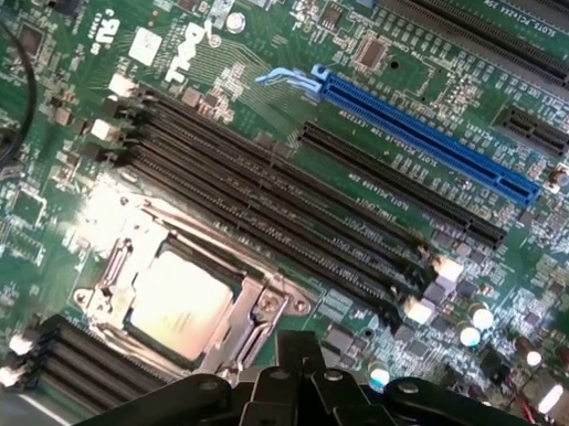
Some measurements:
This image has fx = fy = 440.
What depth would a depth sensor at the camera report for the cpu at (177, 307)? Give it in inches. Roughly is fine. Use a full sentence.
The distance between the lens and the cpu at (177, 307) is 8 inches.

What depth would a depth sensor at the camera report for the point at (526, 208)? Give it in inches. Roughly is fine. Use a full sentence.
The distance between the lens and the point at (526, 208) is 7 inches.

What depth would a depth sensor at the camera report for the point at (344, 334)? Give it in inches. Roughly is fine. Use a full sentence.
The distance between the lens and the point at (344, 334) is 7 inches.

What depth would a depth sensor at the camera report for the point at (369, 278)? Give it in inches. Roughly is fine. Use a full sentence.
The distance between the lens and the point at (369, 278) is 7 inches.

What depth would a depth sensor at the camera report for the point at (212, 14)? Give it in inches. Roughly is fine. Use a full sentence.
The distance between the lens and the point at (212, 14) is 7 inches.

